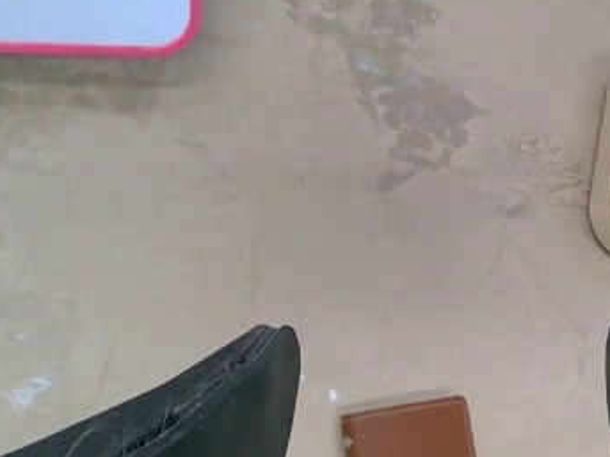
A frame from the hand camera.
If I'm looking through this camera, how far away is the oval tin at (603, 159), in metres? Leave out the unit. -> 0.572
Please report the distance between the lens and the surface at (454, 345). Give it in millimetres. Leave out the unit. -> 496
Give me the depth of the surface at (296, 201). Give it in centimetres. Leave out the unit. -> 49.7
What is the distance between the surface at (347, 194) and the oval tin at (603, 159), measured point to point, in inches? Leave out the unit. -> 8.5
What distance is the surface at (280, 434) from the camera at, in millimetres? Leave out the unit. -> 139
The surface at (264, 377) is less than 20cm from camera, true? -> yes
